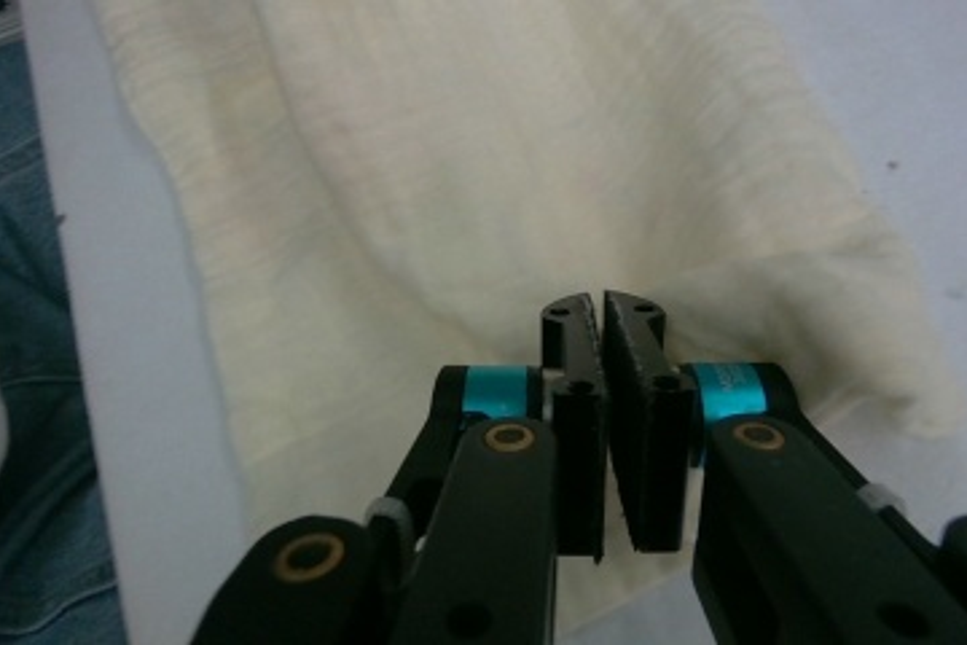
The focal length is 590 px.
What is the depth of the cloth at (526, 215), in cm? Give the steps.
Real size ~ 16.0 cm
Edge pixels: (197, 263), (851, 169)
Size in pixels = sqrt((851 - 197)**2 + (263 - 169)**2) = 661 px
Distance from the camera = focal length * real size / size in pixels = 590 * 16.0 / 661 = 14.3 cm
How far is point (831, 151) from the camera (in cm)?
13.2
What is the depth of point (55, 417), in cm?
25.1
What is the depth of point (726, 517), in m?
0.066
